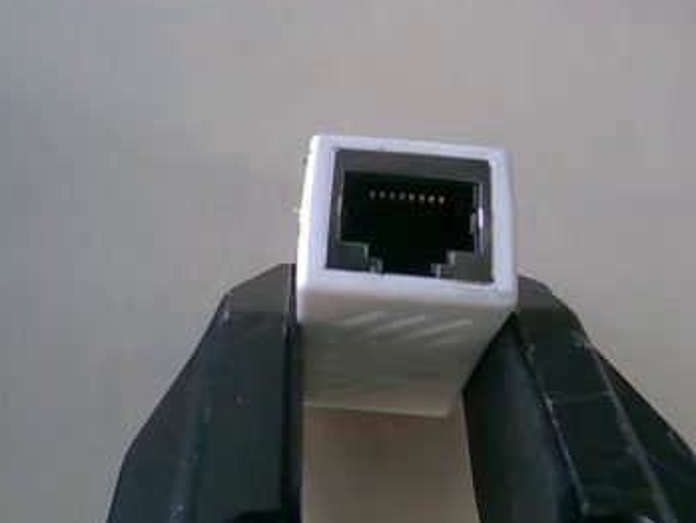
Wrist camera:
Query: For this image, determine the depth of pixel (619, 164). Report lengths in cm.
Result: 12.0
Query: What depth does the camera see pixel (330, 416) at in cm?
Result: 9.9
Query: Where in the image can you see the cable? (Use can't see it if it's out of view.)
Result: can't see it
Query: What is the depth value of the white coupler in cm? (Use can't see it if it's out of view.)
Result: 8.6
